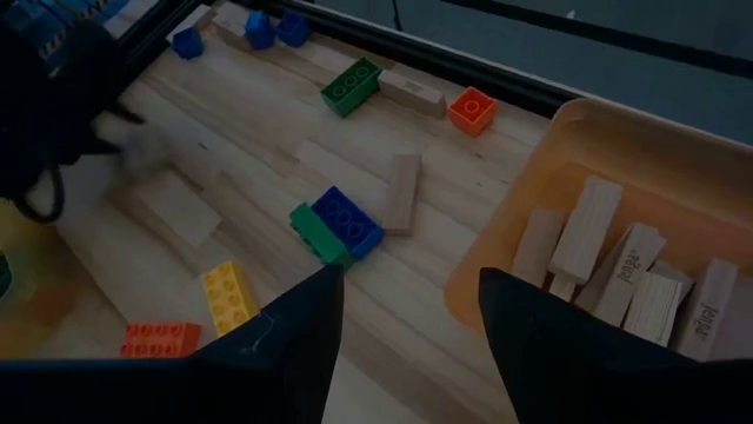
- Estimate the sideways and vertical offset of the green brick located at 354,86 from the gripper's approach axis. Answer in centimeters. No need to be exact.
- It's 4 centimeters left and 4 centimeters up in the gripper's frame.
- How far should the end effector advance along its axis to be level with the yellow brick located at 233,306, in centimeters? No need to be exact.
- About 18 centimeters along the axis.
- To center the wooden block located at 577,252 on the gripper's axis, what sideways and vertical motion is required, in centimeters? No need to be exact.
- Move 12 centimeters right and 6 centimeters down.
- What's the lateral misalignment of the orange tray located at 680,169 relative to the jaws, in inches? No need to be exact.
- Probably 8 inches right.
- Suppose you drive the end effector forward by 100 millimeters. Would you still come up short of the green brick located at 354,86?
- Yes
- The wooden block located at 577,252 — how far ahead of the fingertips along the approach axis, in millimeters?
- Approx. 135 millimeters.
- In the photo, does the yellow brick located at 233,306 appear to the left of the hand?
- Yes
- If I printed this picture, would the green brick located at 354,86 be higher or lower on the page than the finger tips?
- In the picture, the green brick located at 354,86 appears higher than the finger tips.
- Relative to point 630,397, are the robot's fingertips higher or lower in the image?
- The robot's fingertips are higher in the image.
